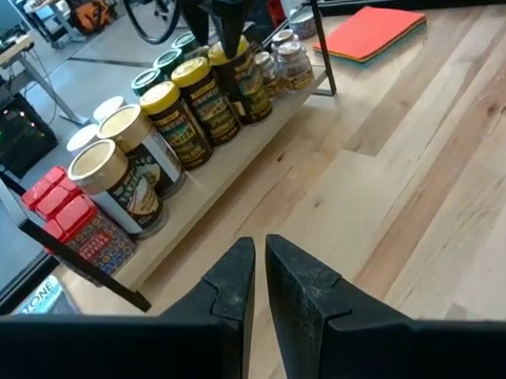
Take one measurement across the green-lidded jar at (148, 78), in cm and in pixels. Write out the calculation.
True size: about 4.3 cm
Opposite edges: (133, 89), (160, 71)
Size in pixels = sqrt((160 - 133)^2 + (89 - 71)^2) = 32 px
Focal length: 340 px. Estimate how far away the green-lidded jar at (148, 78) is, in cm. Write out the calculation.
Depth = focal length * true size / size in pixels = 340 * 4.3 / 32 = 45.7 cm
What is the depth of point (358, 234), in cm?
34.5
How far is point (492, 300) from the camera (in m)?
0.261
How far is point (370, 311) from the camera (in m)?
0.060
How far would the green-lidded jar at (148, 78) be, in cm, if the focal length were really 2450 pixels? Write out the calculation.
Depth = focal length * true size / size in pixels = 2450 * 4.3 / 32 = 329.2 cm
